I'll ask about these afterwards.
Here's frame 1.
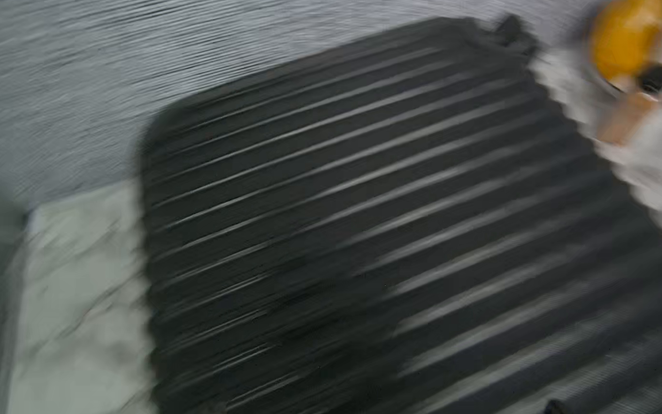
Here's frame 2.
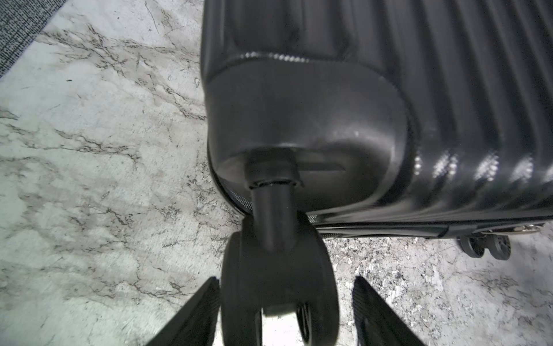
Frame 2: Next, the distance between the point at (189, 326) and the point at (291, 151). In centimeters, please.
6.6 cm
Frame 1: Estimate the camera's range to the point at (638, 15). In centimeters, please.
41.9 cm
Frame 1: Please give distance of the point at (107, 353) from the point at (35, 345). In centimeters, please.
9.3 cm
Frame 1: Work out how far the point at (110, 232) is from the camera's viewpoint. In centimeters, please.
49.7 cm
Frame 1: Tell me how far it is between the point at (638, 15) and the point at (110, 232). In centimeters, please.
79.7 cm
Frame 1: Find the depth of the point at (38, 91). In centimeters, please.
46.0 cm
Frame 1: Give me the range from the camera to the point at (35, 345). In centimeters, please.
43.4 cm
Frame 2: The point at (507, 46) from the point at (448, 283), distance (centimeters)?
33.7 cm
